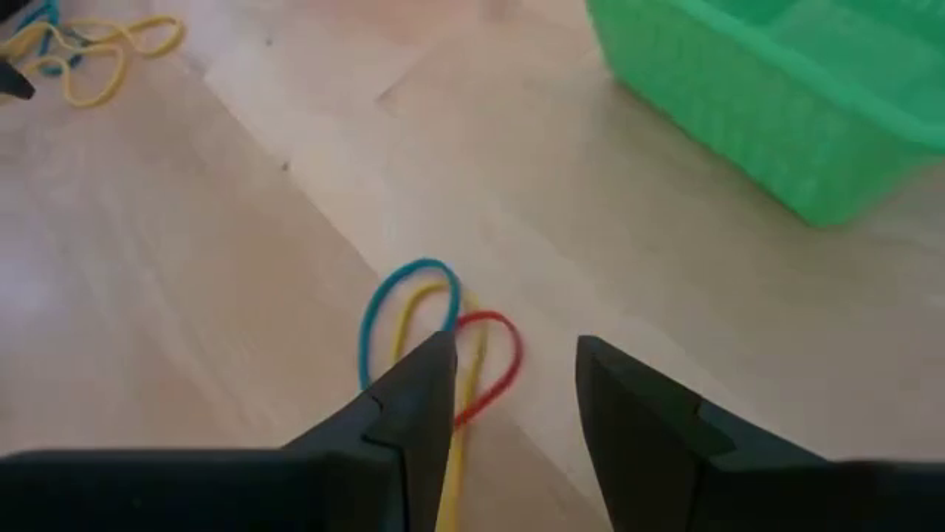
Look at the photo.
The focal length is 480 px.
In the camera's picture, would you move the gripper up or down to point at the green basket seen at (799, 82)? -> up
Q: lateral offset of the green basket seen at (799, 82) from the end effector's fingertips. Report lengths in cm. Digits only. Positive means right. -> +5.2
